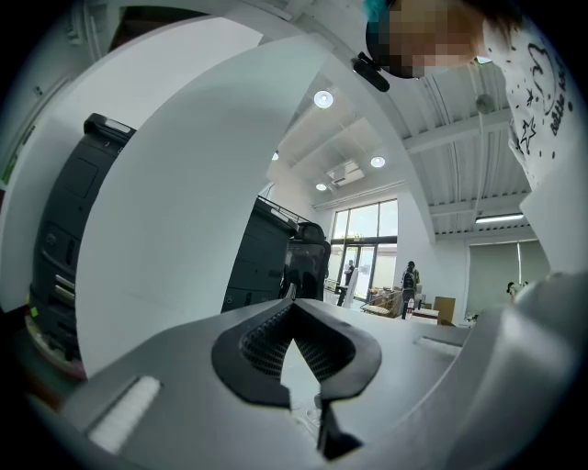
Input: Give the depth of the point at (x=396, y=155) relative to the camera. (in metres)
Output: It's roughly 1.4 m from the lens.
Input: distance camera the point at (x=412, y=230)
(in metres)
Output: About 4.0 m.
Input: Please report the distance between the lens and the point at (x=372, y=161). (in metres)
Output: Approximately 4.5 m.
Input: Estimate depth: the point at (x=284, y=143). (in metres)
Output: Close to 5.6 m.
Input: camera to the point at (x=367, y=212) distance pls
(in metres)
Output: 6.1 m, roughly.
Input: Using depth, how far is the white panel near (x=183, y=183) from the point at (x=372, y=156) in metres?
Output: Roughly 6.4 m.
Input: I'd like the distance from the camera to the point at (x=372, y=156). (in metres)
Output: 4.8 m from the camera.
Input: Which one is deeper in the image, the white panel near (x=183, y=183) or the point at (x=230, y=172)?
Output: The more distant is the point at (x=230, y=172).
